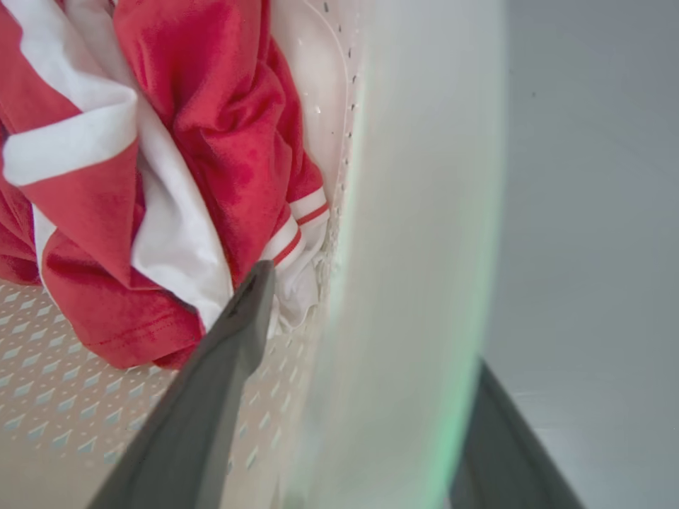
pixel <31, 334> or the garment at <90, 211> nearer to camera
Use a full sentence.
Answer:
Pixel <31, 334> and the garment at <90, 211> differ in depth, and the closer of them is the garment at <90, 211>.
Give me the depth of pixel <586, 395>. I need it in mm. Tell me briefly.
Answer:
In camera coordinates, pixel <586, 395> has a depth of 225 mm.
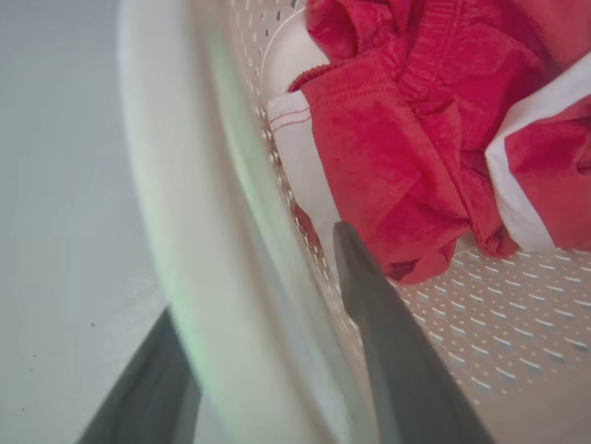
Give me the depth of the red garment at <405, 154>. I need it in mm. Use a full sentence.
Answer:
In camera coordinates, the red garment at <405, 154> has a depth of 180 mm.
